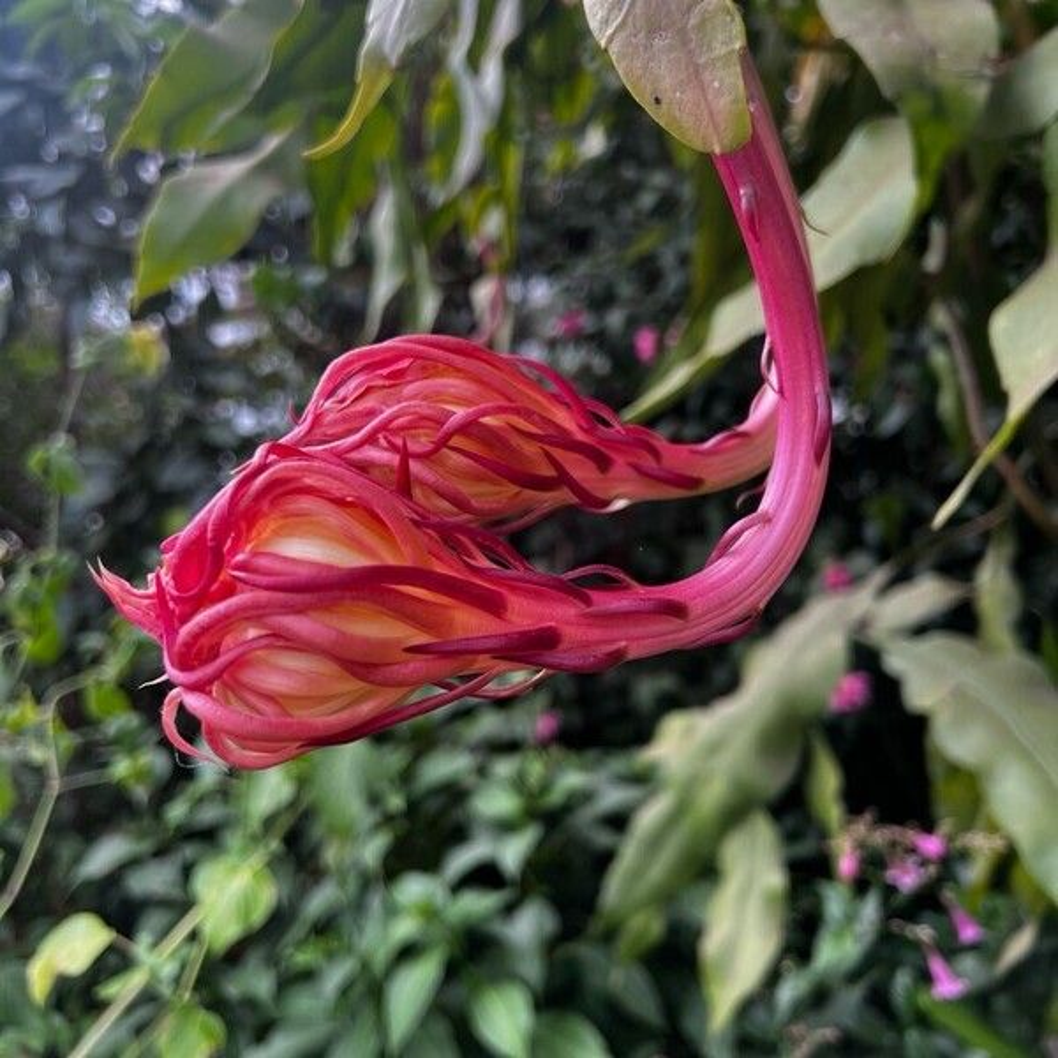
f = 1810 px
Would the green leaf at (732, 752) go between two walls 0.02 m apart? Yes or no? No
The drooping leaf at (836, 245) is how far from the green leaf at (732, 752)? 0.219 m
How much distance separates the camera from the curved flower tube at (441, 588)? 0.307 m
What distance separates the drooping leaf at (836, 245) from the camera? 0.444 m
